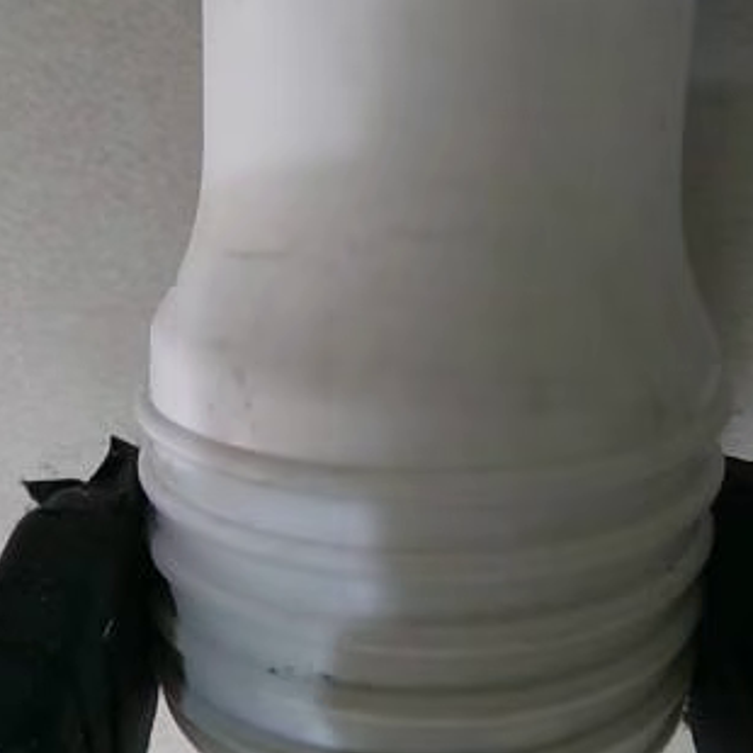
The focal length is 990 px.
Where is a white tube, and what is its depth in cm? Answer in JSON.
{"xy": [433, 409], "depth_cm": 6.4}
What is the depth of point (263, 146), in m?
0.069
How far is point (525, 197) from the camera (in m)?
0.065
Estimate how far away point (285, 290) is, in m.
0.068
